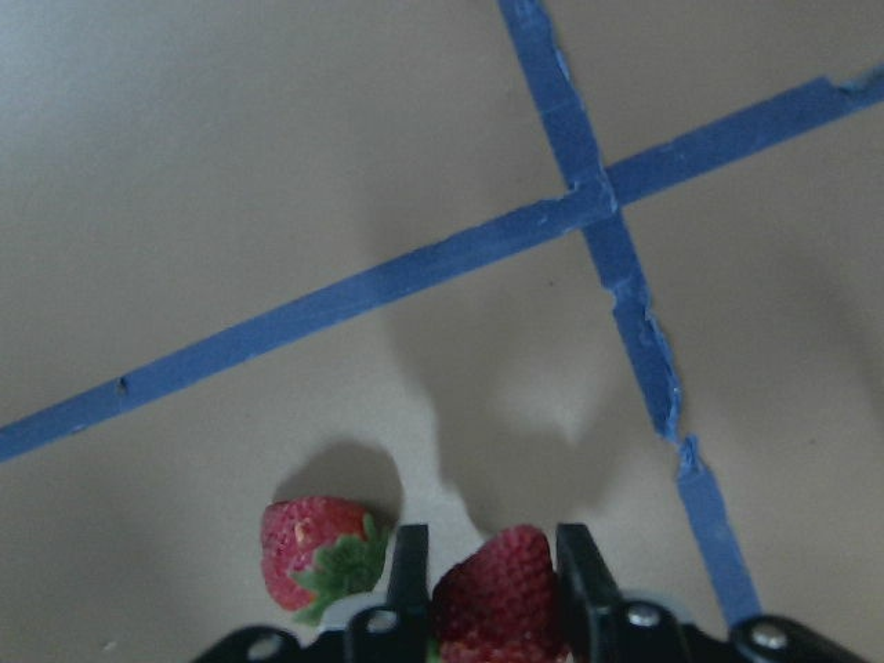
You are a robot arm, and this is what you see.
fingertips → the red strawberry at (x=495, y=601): 16 mm.
